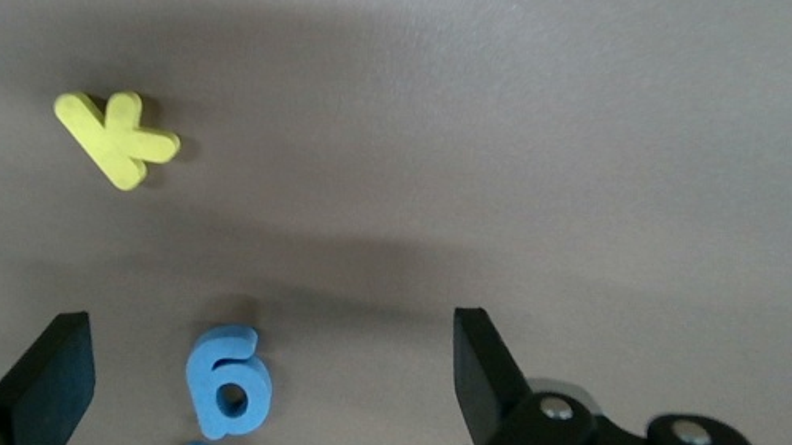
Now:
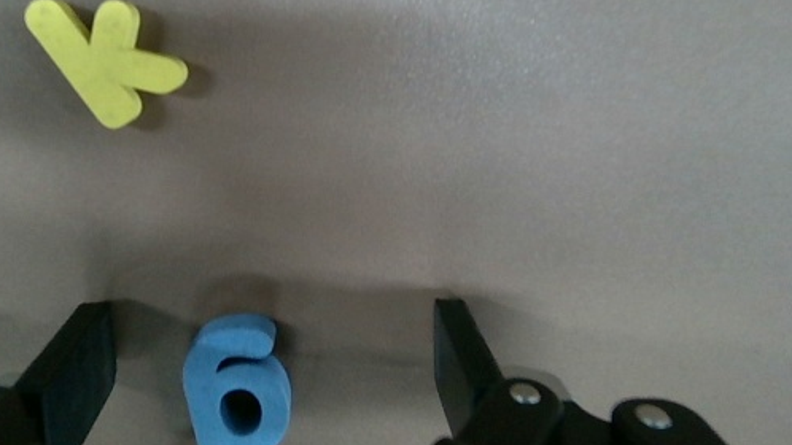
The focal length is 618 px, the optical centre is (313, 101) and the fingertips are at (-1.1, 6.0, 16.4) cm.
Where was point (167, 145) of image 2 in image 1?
[168, 197]
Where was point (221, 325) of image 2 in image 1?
[213, 334]
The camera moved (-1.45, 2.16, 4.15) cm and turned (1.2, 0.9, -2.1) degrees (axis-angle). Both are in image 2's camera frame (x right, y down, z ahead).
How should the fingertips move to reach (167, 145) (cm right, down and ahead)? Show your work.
In image 1: (168, 197)
Lens distortion: small
Corrected for the turn = (168, 197) rotated by (-1.2, -0.9, 2.1) degrees = (154, 205)
Parallax in y = 205 − 145 = 60 px
Pixels from centre = 205 − 101 = 104 px
Depth = (focal length × move down − pixels from centre × move ahead) ÷ parallax = (618 × 2.16 − 104 × 4.15) ÷ 60 = (1334.88 − 431.6) ÷ 60 = 903.28 ÷ 60 = 15.1 cm
Right of the camera = (x − centre x) × depth ÷ focal length = (167 − 313) × 15.1 ÷ 618 = -3.6 cm
Down from the camera = (y − centre y) × depth ÷ focal length = (145 − 101) × 15.1 ÷ 618 = 1.1 cm
Offset = (right, down, depth) − fingertips = (-3.6, 1.1, 15.1) − (-1.1, 6.0, 16.4) = (-2.5, -4.9, -1.3) cm
Between the fingers? no
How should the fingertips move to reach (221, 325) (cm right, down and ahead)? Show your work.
In image 1: (213, 334)
Lens distortion: small
Corrected for the turn = (213, 334) rotated by (-1.2, -0.9, 2.1) degrees = (193, 346)
Parallax in x = 193 − 221 = -28 px
Pixels from centre = 193 − 313 = -120 px
Depth = (focal length × move right − pixels from centre × move ahead) ÷ parallax = (618 × (-1.45) − (-120) × 4.15) ÷ (-28) = (-896.1 − (-498)) ÷ (-28) = -398.1 ÷ (-28) = 14.2 cm
Right of the camera = (x − centre x) × depth ÷ focal length = (221 − 313) × 14.2 ÷ 618 = -2.1 cm
Down from the camera = (y − centre y) × depth ÷ focal length = (325 − 101) × 14.2 ÷ 618 = 5.1 cm
Offset = (right, down, depth) − fingertips = (-2.1, 5.1, 14.2) − (-1.1, 6.0, 16.4) = (-1.0, -0.9, -2.2) cm
Between the fingers? maybe
